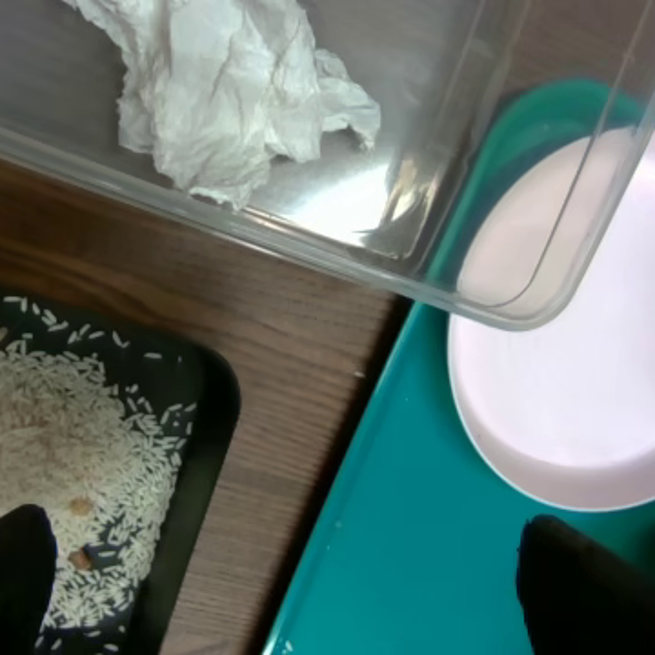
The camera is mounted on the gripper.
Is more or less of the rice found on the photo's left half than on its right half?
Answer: more
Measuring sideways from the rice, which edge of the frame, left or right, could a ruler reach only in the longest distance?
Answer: right
